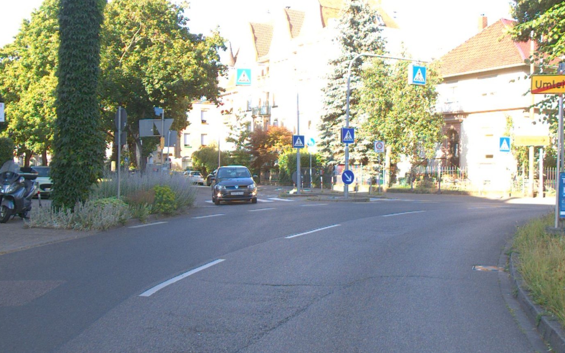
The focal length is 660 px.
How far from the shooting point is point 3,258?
33.9ft

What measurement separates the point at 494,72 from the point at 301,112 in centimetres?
2740

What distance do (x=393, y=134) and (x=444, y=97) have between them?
761 centimetres

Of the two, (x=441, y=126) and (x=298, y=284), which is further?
(x=441, y=126)

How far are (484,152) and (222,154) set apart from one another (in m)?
40.1

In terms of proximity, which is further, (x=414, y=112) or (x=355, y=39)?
(x=355, y=39)

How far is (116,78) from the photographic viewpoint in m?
35.4

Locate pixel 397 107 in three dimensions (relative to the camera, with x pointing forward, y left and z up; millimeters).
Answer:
(39294, -6849, 3909)

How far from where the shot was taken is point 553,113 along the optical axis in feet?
55.1

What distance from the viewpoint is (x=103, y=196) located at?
16.5m

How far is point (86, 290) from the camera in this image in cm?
752

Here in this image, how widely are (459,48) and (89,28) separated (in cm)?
3605

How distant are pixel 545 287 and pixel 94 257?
21.4 ft

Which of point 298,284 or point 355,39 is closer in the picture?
point 298,284

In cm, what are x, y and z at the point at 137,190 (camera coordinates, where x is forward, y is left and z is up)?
(1766, 389, -35)

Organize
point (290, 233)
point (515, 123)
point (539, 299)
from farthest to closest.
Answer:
point (515, 123)
point (290, 233)
point (539, 299)

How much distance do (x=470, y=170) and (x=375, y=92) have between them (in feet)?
27.1

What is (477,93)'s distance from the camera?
42069 millimetres

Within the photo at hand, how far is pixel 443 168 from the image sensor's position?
44.7 metres

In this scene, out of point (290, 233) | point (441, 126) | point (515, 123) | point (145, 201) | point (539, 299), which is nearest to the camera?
point (539, 299)

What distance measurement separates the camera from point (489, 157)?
42.1 m

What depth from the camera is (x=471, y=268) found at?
9310 mm

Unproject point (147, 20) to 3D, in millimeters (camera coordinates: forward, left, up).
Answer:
(37977, 7845, 8620)
